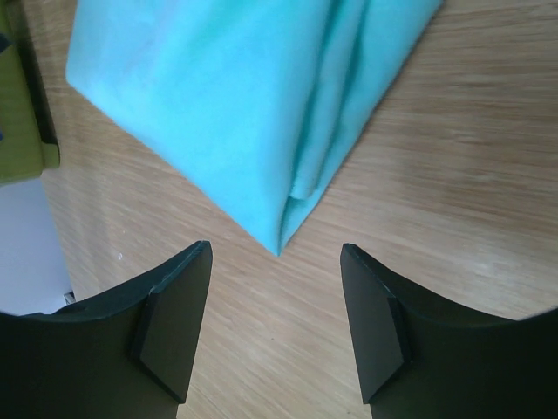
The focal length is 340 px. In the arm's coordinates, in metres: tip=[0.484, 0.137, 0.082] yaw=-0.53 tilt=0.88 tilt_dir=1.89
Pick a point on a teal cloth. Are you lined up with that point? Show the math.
Teal cloth: pixel (255, 95)
Spot straight below the gripper: (355, 211)
Error right in the image ≈ -0.037 m
Error up in the image ≈ 0.063 m
Image right, in the arm's axes = (cos(yaw), sin(yaw)) = (cos(-0.53), sin(-0.53)) = (0.863, -0.506)
Image up, in the arm's axes = (-sin(yaw), cos(yaw)) = (0.506, 0.863)
Move = error right × image right + error up × image up = -0.037 × (0.863, -0.506) + 0.063 × (0.506, 0.863) = (0.000, 0.073) m
New position = tip + move = (0.484, 0.137) + (0.000, 0.073) = (0.484, 0.210) m
Distance to move = √(0.000² + 0.073²) = 0.073 m
Lined up (within 0.02 m)? 0.073 ≥ 0.02, so no
